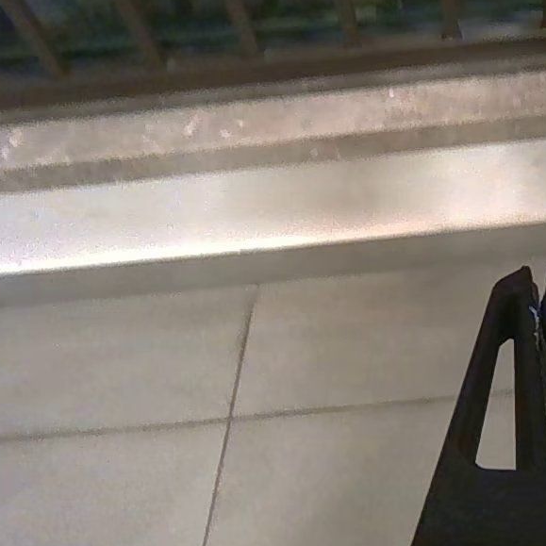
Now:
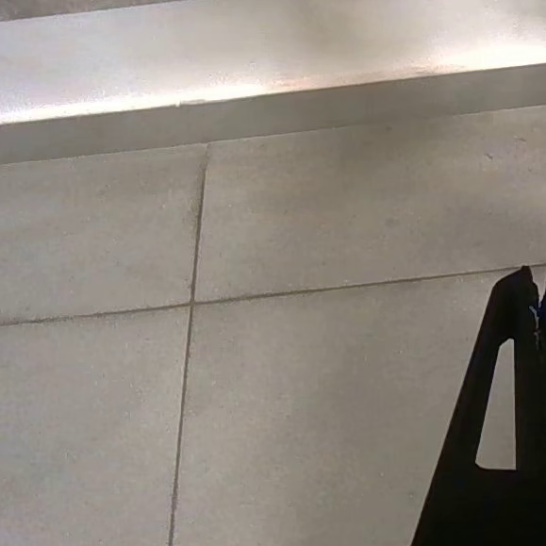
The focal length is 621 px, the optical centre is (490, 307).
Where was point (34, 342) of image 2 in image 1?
[82, 451]
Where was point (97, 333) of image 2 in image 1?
[141, 443]
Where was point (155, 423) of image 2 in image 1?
[183, 527]
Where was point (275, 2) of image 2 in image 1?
[330, 171]
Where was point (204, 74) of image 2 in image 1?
[264, 228]
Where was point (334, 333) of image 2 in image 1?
[356, 445]
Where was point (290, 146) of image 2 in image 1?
[328, 288]
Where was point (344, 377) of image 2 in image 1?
[363, 485]
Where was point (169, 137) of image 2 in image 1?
[226, 279]
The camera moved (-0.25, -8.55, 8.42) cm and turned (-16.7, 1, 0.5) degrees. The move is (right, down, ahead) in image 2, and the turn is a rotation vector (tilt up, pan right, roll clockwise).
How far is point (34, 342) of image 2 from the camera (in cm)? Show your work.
Same point in image 1: (82, 451)
Lens distortion: too large to triangulate
Depth ≈ 73.2 cm
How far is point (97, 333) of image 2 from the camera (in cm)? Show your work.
Same point in image 1: (141, 443)
Lens distortion: too large to triangulate
Depth ≈ 73.2 cm
